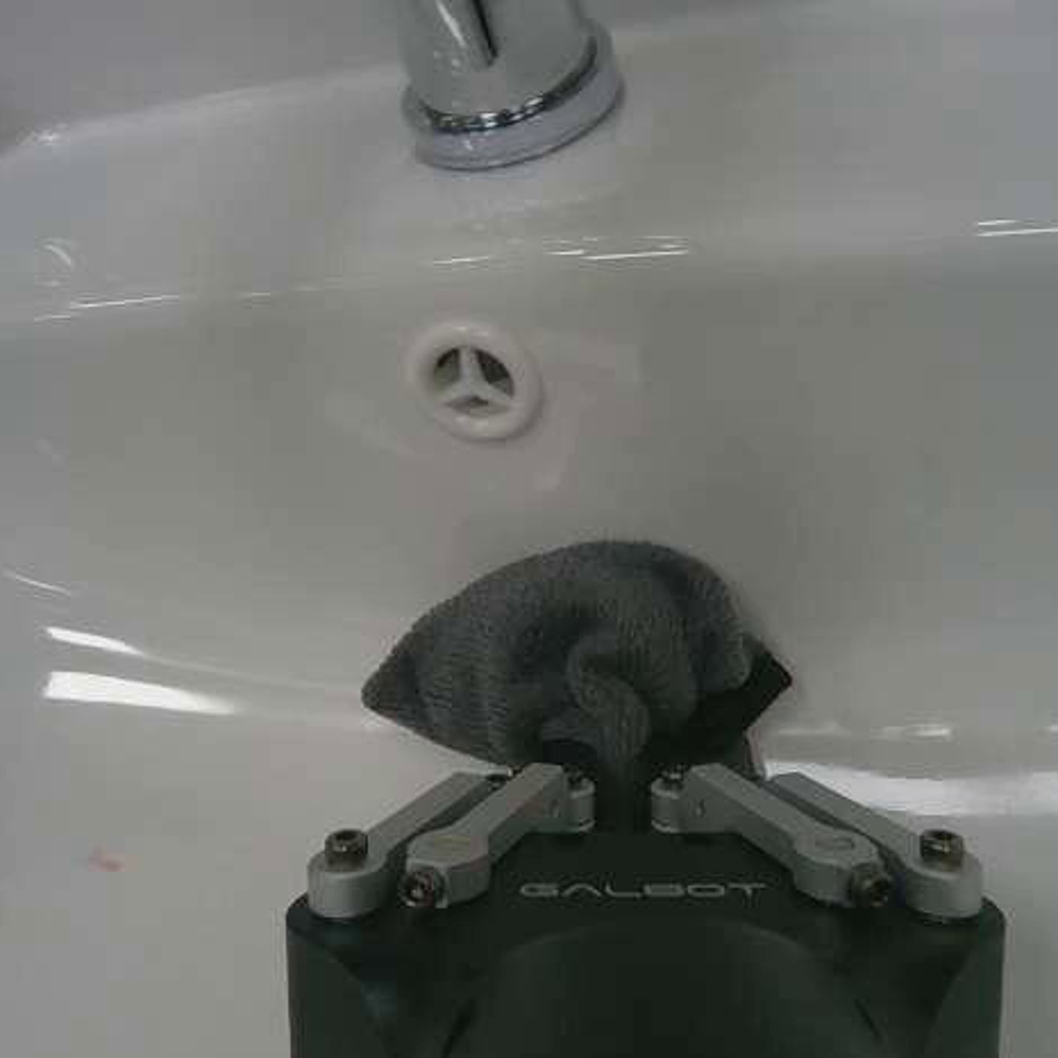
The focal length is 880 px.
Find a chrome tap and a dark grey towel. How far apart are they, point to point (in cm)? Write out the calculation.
Chrome tap: at (516, 78), depth ≈ 17.6 cm
Dark grey towel: at (541, 664), depth ≈ 18.0 cm
Offset in the image plane ≈ 11.8 cm
Depth offset = 18.0 − 17.6 = 0.4 cm
Straight-line distance = √(offset in the image plane² + depth offset²) = √(11.8² + 0.4²) = 11.8 cm
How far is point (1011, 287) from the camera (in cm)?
13.8
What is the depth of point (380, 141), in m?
0.19
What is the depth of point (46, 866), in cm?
22.8
